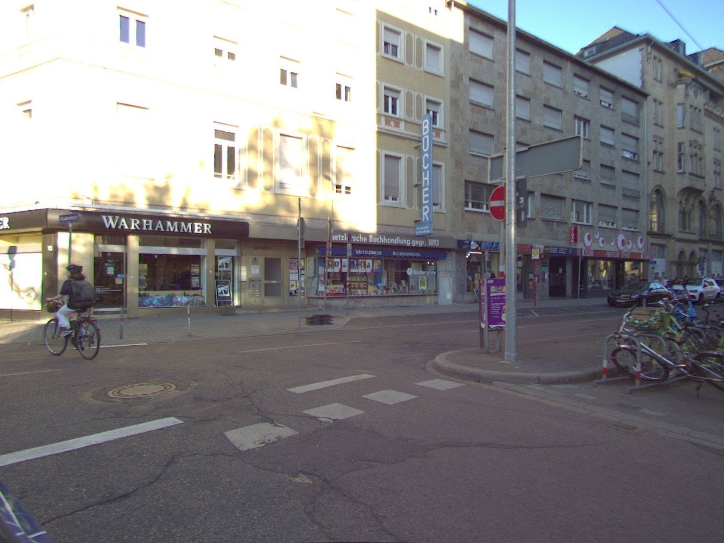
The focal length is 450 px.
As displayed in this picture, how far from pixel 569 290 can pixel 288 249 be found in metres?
20.8

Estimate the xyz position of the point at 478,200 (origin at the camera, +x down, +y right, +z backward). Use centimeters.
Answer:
(-441, 745, -2895)

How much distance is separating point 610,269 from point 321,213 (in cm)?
2535

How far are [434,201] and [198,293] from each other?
13.0 m

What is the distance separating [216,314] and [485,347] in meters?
11.5

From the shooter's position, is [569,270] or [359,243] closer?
[359,243]

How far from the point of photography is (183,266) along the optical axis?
845 inches

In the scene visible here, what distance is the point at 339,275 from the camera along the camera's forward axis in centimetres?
2197

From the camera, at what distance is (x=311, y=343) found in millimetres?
10411

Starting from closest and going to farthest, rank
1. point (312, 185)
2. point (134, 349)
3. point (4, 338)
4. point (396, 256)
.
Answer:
1. point (134, 349)
2. point (4, 338)
3. point (312, 185)
4. point (396, 256)

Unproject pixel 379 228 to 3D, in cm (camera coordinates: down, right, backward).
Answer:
(-204, 87, -2217)

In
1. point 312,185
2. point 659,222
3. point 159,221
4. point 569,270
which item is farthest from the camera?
point 659,222

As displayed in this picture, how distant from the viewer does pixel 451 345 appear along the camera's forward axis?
1003 cm

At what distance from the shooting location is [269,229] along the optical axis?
18.4 metres

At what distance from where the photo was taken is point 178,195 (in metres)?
16.9

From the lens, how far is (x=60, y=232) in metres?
14.7

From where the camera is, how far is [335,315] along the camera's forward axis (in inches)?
726

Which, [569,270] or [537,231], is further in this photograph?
[569,270]

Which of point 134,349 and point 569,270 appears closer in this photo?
point 134,349

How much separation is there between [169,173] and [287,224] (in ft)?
16.4

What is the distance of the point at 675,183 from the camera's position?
131 ft

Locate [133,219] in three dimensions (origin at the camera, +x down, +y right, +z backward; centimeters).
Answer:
(-174, -787, -1550)

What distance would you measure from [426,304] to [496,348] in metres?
14.5
